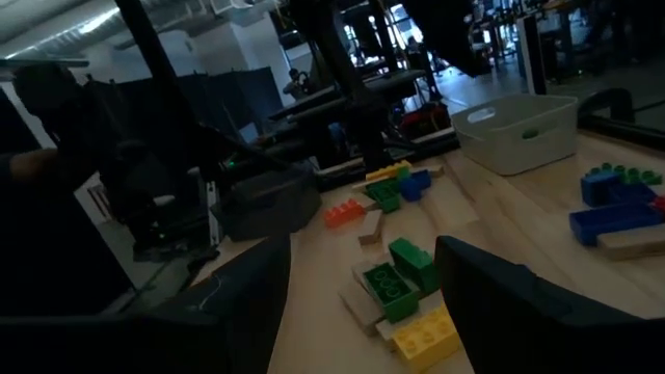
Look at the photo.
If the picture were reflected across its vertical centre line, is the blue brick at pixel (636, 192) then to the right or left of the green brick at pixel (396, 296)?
Left.
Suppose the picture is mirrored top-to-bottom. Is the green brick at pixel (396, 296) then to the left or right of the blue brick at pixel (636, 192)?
Left.
